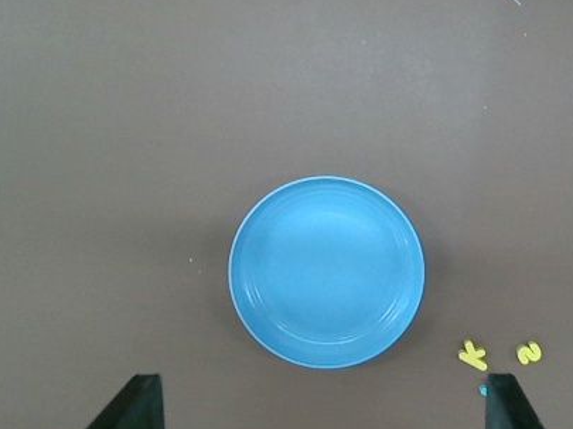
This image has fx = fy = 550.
**How far is the blue plate at (328,271) from my fingertips? Write numbers in words.**
Forty-one centimetres

